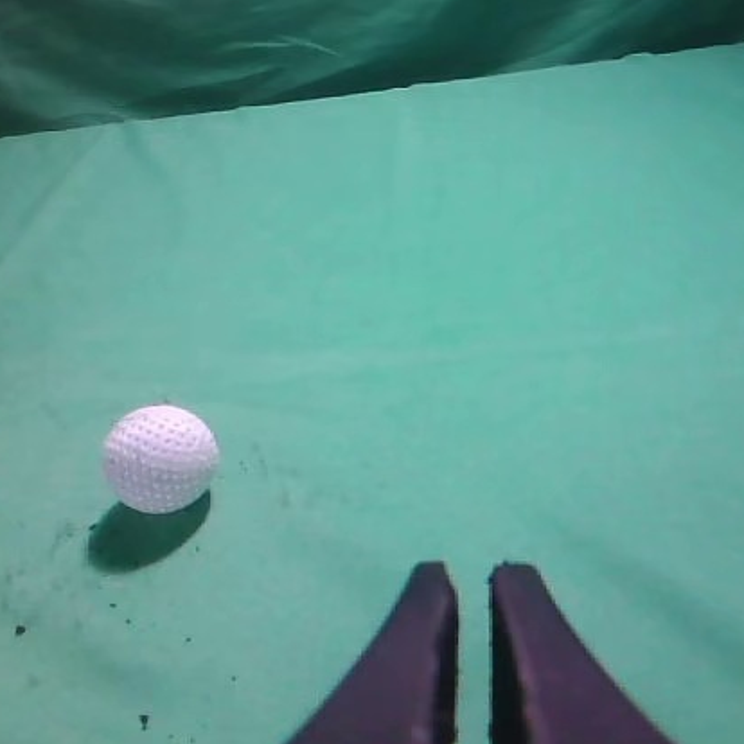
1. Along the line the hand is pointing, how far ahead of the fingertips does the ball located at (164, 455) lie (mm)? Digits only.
158
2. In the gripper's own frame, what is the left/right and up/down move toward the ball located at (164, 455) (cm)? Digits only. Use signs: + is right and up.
-9.7, -7.4
